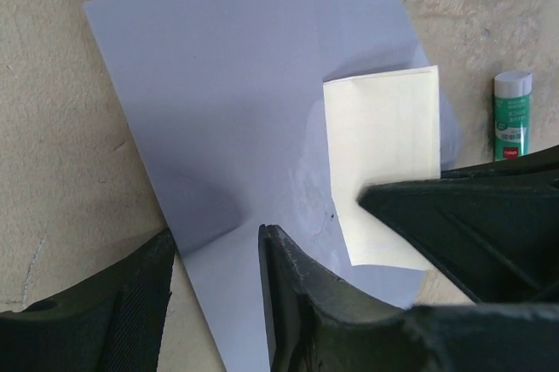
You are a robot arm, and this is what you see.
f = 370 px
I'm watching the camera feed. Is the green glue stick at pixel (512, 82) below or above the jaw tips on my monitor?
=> above
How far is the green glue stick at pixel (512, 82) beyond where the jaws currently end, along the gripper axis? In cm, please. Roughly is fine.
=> 11
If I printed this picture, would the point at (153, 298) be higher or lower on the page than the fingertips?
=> lower
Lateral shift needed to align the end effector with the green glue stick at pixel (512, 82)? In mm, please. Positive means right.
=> 181
